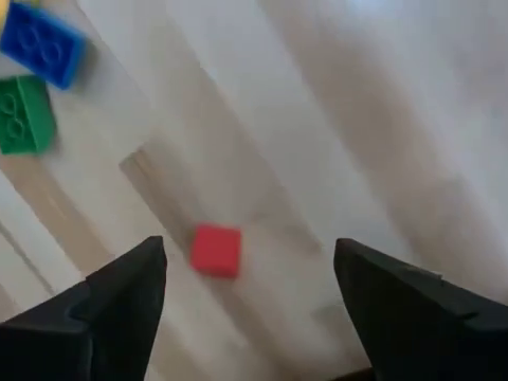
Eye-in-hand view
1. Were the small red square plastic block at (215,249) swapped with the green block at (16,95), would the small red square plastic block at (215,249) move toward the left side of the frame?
yes
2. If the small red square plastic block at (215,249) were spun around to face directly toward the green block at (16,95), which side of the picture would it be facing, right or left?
left
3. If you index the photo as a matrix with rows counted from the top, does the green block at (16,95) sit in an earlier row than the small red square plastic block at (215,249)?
yes
